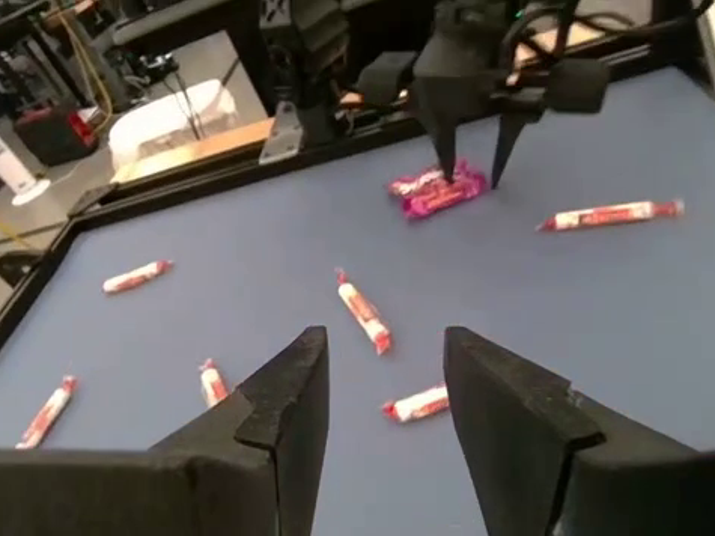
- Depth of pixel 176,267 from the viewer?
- 50.5 cm
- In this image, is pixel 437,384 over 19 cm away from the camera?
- Yep
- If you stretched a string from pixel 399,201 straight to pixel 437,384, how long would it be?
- 20.8 cm
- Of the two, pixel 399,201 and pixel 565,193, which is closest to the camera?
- Pixel 565,193
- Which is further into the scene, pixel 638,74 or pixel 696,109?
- Pixel 638,74
